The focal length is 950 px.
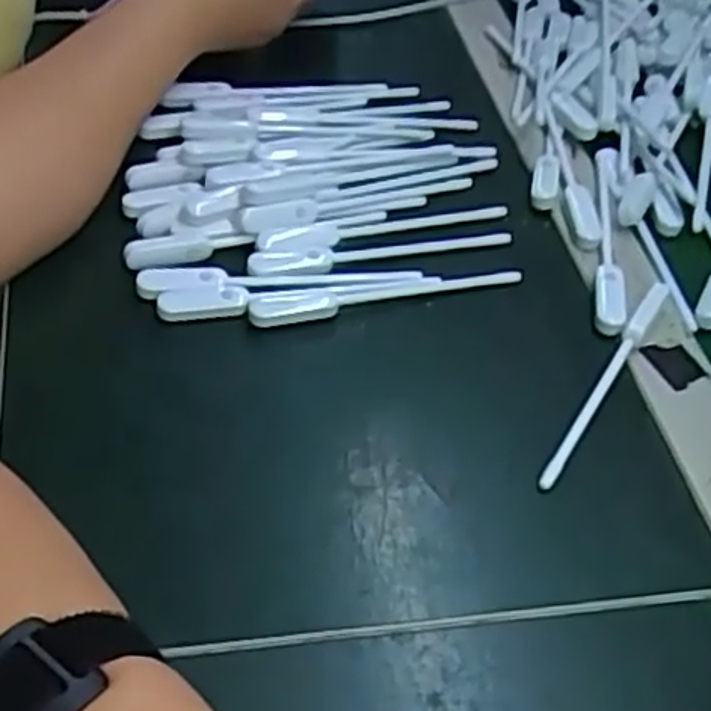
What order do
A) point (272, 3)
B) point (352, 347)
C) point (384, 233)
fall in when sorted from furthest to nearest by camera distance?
point (272, 3), point (384, 233), point (352, 347)

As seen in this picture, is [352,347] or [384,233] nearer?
[352,347]

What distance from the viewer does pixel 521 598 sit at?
1.236 feet

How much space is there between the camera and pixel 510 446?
0.425m

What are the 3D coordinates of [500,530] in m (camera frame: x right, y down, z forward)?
(0.059, 0.072, 0.396)

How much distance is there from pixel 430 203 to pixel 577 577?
23.3 cm

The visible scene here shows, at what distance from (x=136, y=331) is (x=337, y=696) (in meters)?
0.207

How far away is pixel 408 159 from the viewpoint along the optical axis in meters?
0.551

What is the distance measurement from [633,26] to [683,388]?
0.295 m

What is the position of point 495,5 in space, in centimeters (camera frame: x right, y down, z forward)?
(9.7, -24.3, 67.9)

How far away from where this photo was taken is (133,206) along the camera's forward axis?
49.9 cm

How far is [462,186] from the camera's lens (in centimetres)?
54.7

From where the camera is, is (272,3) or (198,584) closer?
(198,584)

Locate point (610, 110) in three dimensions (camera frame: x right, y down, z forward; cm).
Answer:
(15.3, -14.7, 59.3)

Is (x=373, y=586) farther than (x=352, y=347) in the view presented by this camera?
No

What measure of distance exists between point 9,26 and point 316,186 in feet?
0.695

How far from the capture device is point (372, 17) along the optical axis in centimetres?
67.1

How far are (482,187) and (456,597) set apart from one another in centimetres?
25.7

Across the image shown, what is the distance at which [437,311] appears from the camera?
19.02 inches

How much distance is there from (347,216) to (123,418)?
0.554 ft

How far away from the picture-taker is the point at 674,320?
489 millimetres

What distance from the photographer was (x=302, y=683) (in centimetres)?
34.4

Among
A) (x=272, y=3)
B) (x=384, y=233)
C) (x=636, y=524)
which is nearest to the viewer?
(x=636, y=524)
